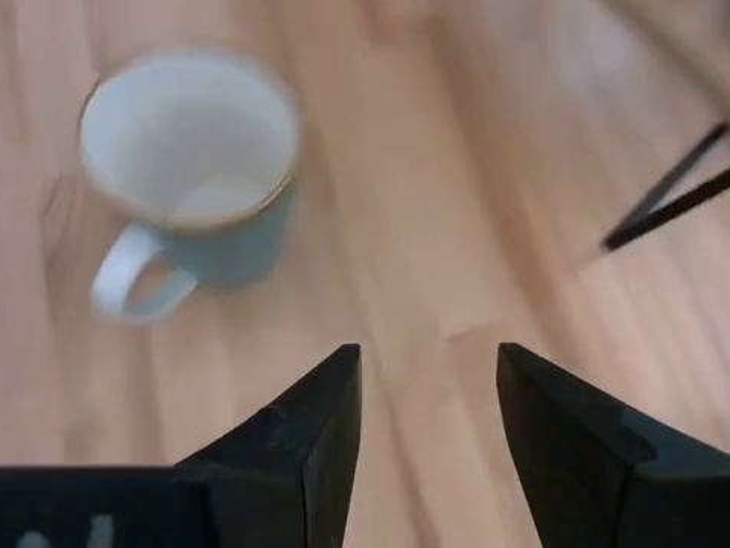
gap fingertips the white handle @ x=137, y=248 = 6 in.
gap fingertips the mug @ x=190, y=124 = 8 in.
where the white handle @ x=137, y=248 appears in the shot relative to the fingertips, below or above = Above.
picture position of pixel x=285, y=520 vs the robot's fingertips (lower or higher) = Lower.
